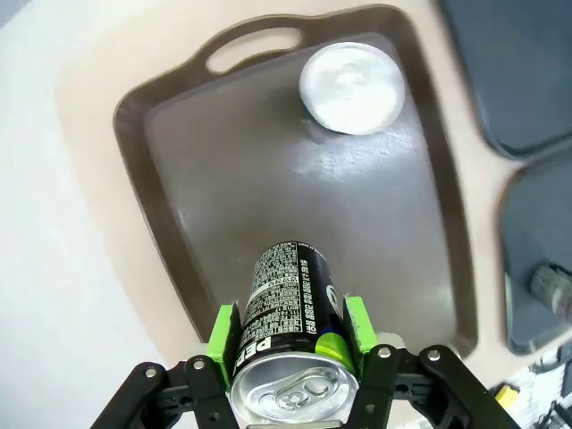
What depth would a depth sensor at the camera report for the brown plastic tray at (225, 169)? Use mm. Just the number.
288
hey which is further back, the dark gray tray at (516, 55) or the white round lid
dark gray tray
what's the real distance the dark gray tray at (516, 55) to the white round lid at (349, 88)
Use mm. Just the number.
255
